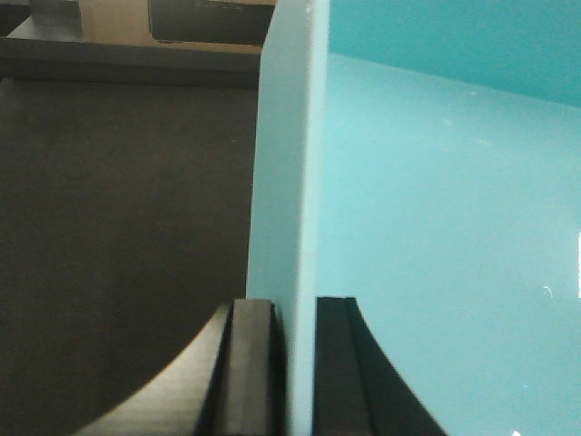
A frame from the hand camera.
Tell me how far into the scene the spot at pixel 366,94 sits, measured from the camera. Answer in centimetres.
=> 23.6 centimeters.
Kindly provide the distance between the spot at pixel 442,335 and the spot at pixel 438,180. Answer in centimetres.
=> 7.6 centimeters.
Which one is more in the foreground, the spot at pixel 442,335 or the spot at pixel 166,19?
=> The spot at pixel 442,335.
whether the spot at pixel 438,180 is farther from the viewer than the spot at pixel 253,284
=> Yes.
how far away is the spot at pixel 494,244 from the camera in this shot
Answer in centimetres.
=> 23.0 centimeters.
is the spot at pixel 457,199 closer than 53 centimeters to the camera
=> Yes.
